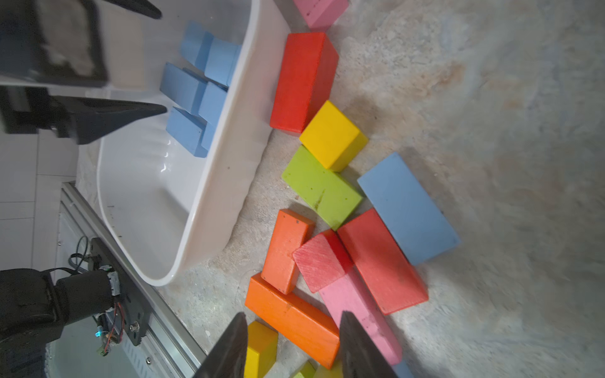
[request] Give your best guess for how wide the green brick seen at column 326, row 192 is. I need it in centimetres.
[reply] 3.0 centimeters.
[request] How far are the long matte sky-blue brick seen at column 423, row 232 and the green brick seen at column 326, row 192 from each other in centimetres?
[reply] 6.5 centimeters.
[request] Which has more distance from the camera: the white plastic tray or the long matte sky-blue brick seen at column 423, row 232?
[reply] The white plastic tray.
[request] how long is the thing, the green brick seen at column 326, row 192
I need it in centimetres.
[reply] 5.9 centimeters.
[request] Camera distance of the green brick seen at column 326, row 192 in centimetres?
[reply] 15.5 centimeters.
